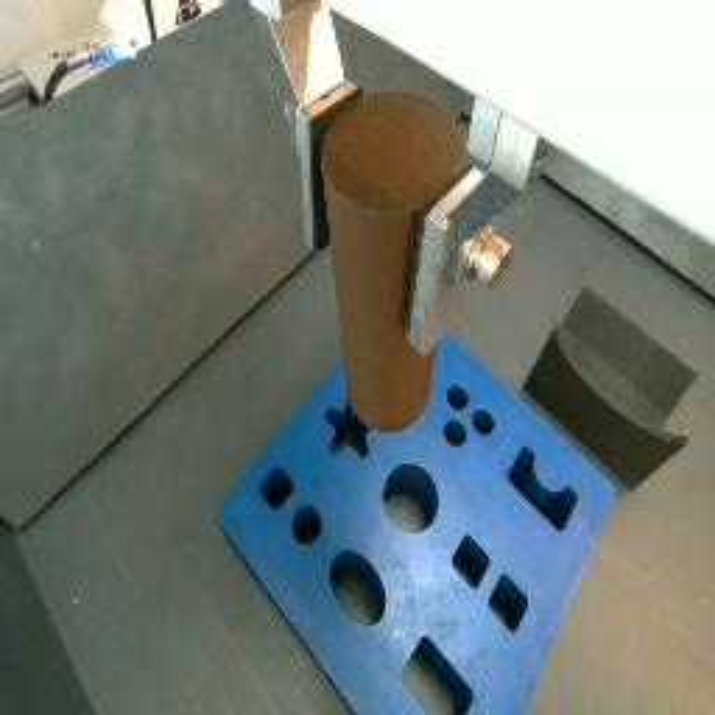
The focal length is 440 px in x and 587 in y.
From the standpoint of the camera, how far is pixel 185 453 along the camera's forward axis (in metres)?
0.407

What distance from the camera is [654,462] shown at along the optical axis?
365 millimetres

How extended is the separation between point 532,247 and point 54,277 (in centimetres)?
50.0

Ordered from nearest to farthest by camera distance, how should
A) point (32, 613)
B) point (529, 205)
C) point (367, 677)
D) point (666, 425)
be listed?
point (367, 677) < point (32, 613) < point (666, 425) < point (529, 205)

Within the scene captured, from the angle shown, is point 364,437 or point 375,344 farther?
point 364,437

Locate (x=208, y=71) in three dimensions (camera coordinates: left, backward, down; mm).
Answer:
(136, -419, -210)

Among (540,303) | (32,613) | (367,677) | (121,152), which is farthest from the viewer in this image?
(540,303)

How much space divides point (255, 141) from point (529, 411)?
13.26 inches

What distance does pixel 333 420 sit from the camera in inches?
14.99

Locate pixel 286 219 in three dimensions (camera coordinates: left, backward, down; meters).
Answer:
(0.070, -0.489, -0.119)

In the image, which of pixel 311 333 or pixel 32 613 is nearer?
pixel 32 613

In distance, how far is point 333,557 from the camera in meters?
0.320

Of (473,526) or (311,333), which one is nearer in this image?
(473,526)

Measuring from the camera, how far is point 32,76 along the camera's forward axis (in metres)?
0.667

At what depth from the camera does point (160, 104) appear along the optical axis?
0.399m

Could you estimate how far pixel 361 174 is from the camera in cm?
12.1

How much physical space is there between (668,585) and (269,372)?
383mm

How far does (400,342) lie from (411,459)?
0.215m

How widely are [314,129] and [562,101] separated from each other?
0.078 meters

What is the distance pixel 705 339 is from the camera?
474mm

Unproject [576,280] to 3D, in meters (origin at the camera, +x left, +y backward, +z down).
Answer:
(-0.264, -0.505, -0.070)

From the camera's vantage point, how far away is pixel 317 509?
0.334 metres

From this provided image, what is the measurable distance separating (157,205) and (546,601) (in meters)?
0.414
